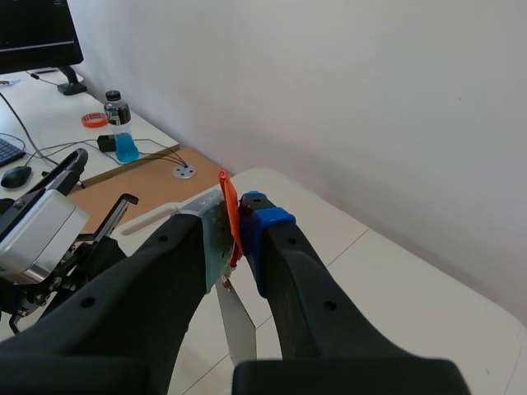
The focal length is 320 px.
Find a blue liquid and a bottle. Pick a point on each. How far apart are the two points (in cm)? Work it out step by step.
Blue liquid: at (127, 152), depth: about 104.1 cm
Bottle: at (116, 109), depth: about 93.1 cm
Gap across the image: about 11.4 cm
Depth gap = 104.1 - 93.1 = 11.0 cm
Distance = sqrt(gap across the image^2 + depth gap^2) = sqrt(11.4^2 + 11.0^2) = 15.8 cm
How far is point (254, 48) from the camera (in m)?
0.749
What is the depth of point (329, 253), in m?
0.518
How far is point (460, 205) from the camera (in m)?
0.574
